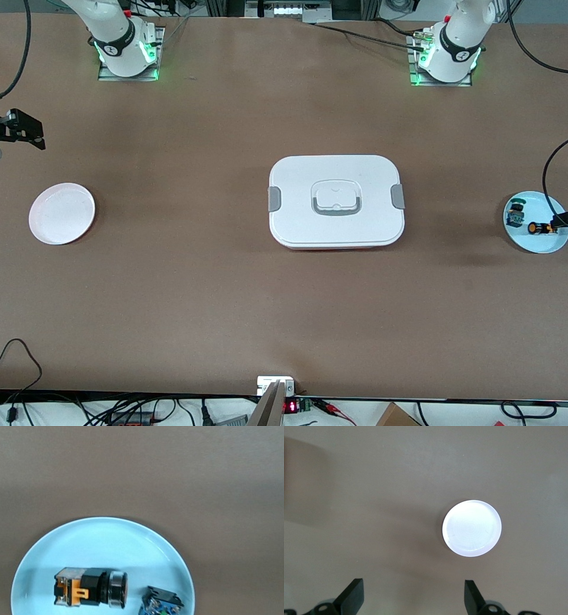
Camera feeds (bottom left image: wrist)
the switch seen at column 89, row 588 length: 2.6 inches
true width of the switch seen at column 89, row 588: 1.4 inches
